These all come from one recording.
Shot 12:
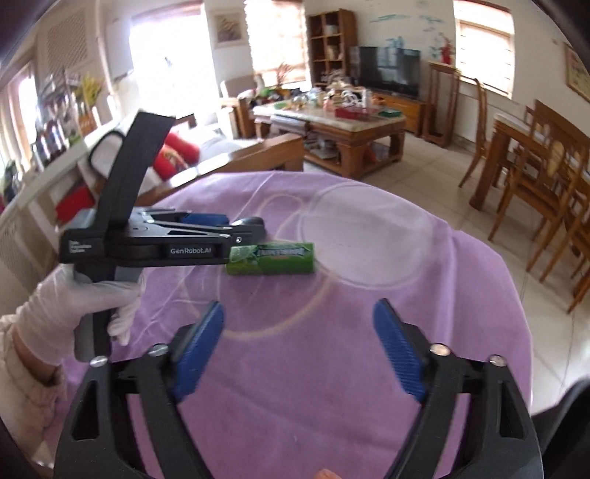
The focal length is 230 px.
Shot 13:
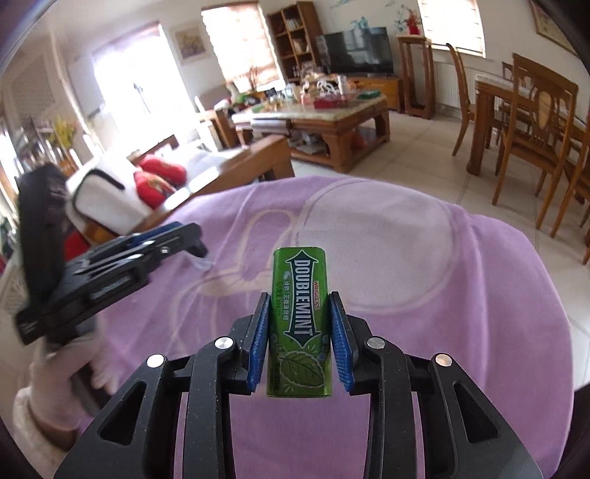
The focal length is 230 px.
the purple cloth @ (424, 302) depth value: 0.149 metres
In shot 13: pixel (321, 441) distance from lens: 0.105 metres
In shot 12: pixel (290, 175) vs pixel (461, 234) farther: pixel (290, 175)
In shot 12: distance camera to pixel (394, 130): 1.676 metres
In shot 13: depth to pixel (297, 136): 1.884 metres
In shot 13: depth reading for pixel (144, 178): 0.909 metres
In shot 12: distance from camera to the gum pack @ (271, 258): 0.207 metres
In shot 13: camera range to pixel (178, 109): 2.639 metres
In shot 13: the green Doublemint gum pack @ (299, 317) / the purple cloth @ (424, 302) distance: 0.104 metres
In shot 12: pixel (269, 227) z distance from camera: 0.263 metres
